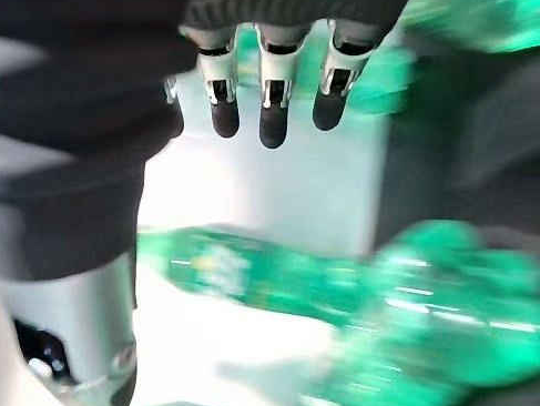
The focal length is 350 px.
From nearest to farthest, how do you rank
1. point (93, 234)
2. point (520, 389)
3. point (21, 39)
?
point (21, 39), point (93, 234), point (520, 389)

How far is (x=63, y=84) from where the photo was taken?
4.5cm

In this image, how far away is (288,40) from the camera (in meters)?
0.126

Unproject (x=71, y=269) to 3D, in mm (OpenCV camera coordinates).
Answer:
(-39, 13, 64)

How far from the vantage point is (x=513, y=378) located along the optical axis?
0.622 feet

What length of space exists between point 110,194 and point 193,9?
0.039m

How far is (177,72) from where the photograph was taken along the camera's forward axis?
59 millimetres

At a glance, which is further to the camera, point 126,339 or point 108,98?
point 126,339

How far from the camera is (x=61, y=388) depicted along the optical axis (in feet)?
0.239

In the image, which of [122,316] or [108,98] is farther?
[122,316]

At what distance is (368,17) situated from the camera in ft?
0.275

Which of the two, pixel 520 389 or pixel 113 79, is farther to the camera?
pixel 520 389

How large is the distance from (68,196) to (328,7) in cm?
6.4

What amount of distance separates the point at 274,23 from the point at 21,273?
0.239 ft

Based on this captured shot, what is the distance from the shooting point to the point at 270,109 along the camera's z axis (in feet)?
0.540

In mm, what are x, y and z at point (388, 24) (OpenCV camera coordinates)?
(28, -43, 91)

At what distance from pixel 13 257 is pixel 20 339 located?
25mm

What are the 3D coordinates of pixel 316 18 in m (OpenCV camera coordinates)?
(0.010, -0.040, 0.080)

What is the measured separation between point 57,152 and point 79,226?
0.016m

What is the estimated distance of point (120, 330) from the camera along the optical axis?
76 millimetres

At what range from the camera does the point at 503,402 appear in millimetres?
200

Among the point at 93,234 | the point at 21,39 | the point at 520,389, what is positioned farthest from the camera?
the point at 520,389
